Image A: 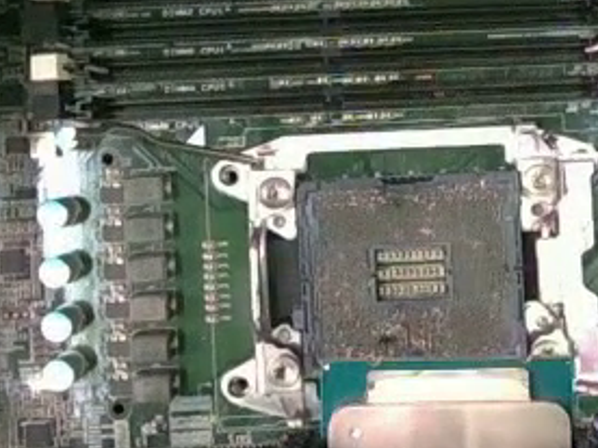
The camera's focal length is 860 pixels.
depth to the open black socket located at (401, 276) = 22.9 centimeters
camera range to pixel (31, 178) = 23.9 centimeters
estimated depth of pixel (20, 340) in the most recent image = 24.2 centimeters
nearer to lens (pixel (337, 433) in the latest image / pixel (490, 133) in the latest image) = pixel (337, 433) in the latest image
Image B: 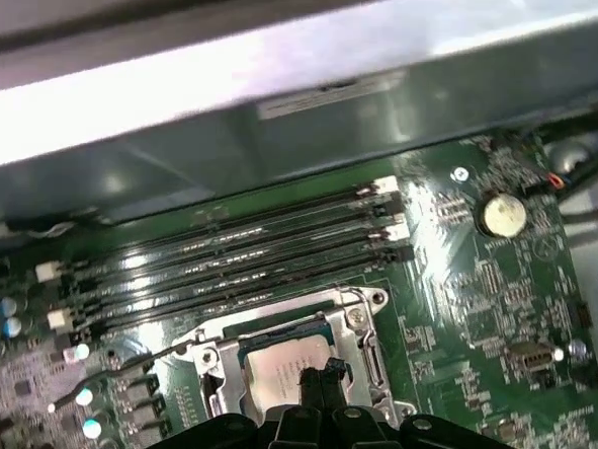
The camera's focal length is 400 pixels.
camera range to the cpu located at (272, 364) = 17.8 centimeters
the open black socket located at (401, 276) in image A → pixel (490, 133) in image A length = 4.5 centimeters
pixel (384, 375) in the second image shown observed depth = 18.3 centimeters
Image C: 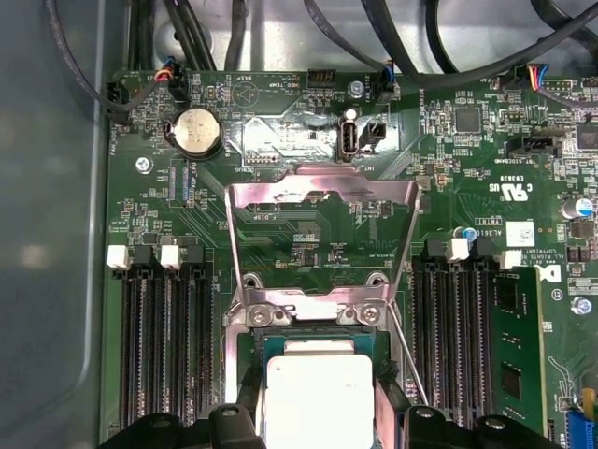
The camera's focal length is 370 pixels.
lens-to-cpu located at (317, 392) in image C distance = 14.2 centimeters
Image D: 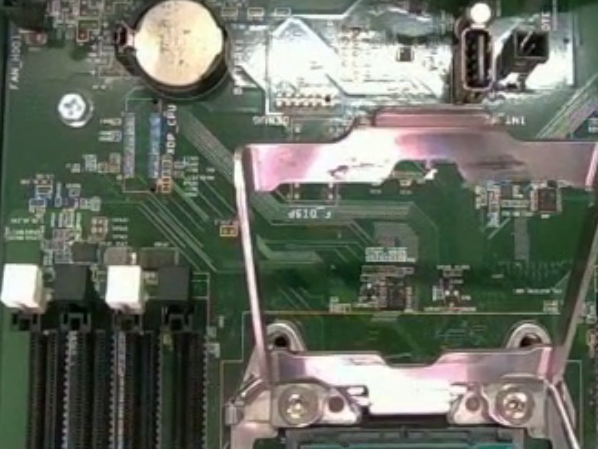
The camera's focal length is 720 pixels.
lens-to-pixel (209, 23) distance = 16.4 centimeters
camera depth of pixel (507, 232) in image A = 22.5 centimeters
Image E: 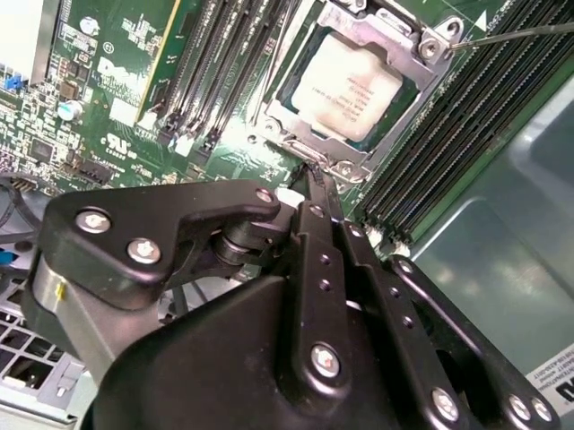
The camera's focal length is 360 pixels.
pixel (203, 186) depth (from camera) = 10.5 centimeters
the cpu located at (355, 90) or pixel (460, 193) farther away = pixel (460, 193)
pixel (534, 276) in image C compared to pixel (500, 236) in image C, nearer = pixel (534, 276) in image C
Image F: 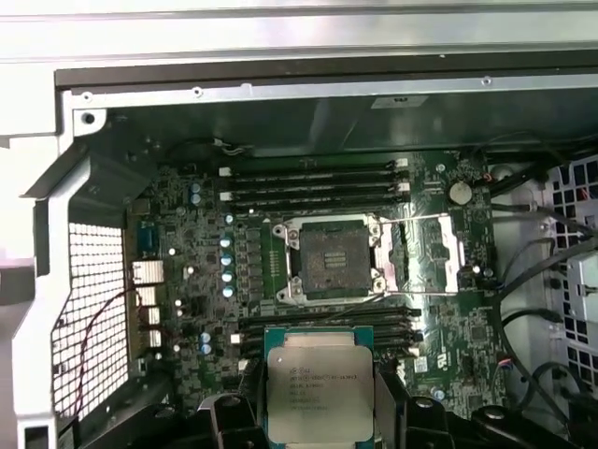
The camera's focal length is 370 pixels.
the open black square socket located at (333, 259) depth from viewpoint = 31.7 centimeters
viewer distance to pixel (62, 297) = 17.4 centimeters
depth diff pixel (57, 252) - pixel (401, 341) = -13.3 centimeters
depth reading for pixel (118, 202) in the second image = 15.3 centimeters
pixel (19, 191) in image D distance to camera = 16.8 centimeters
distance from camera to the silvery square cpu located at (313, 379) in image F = 14.9 centimeters
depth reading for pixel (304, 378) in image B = 14.4 centimeters
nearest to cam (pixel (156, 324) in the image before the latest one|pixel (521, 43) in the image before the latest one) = pixel (156, 324) in the image before the latest one
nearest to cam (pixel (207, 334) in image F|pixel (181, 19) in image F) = pixel (181, 19) in image F
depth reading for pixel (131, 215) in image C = 16.2 centimeters
